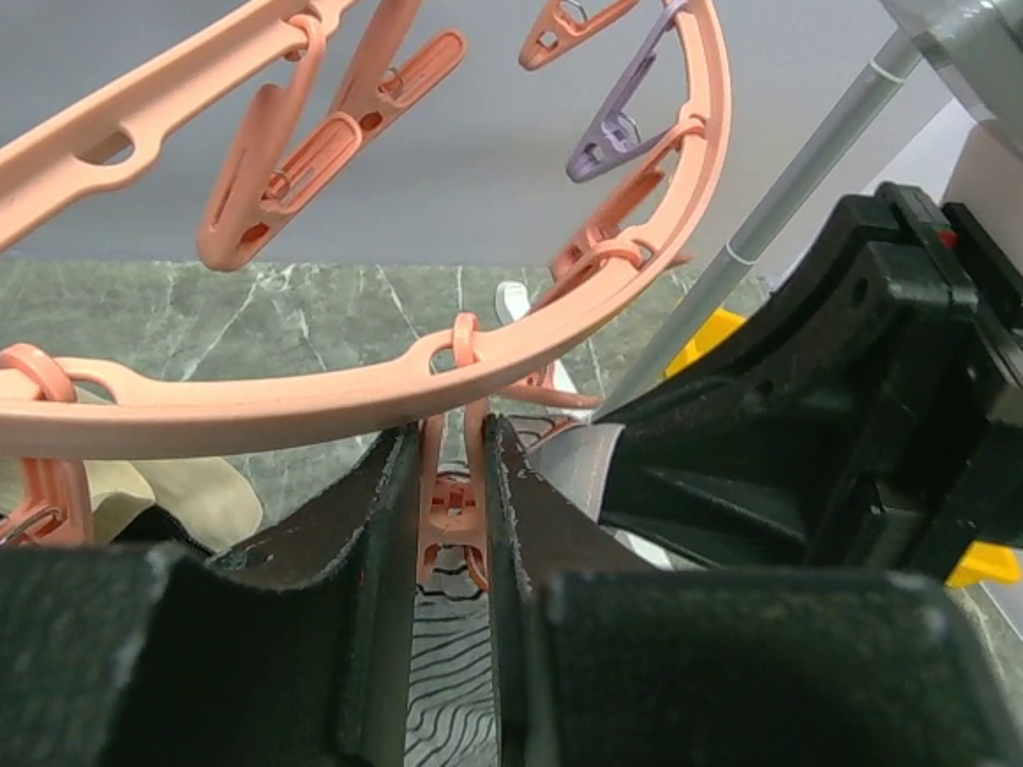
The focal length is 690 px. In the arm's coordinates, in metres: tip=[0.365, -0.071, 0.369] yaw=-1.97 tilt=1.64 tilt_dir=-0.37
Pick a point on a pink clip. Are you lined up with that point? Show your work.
Pink clip: pixel (53, 515)
Going straight down, the gripper lands at: (456, 430)
Gap right in the picture ≈ -0.072 m
Gap up in the picture ≈ -0.026 m
Picture right, in the arm's axes = (cos(yaw), sin(yaw)) = (cos(-1.97), sin(-1.97)) = (-0.389, -0.921)
Picture up, in the arm's axes = (-sin(yaw), cos(yaw)) = (0.921, -0.389)
Move = gap right × picture right + gap up × picture up = -0.072 × (-0.389, -0.921) + (-0.026) × (0.921, -0.389) = (0.004, 0.076) m
Goal = tip + move = (0.365, -0.071) + (0.004, 0.076) = (0.369, 0.005) m
Length of the move = √(0.004² + 0.076²) = 0.076 m
Lined up (within 0.02 m)? 0.076 ≥ 0.02, so no
